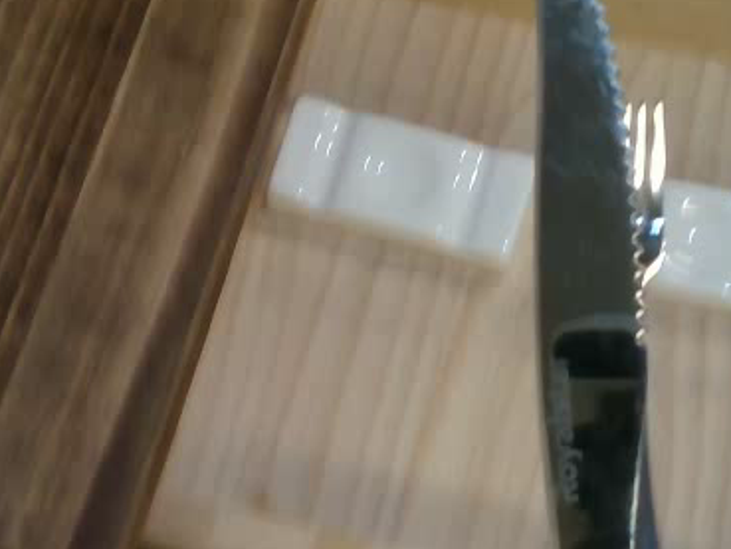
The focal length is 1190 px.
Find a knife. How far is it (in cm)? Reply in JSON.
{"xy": [585, 250], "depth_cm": 16.1}
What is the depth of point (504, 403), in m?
0.474
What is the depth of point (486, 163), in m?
0.482
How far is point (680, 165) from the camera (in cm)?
50.1
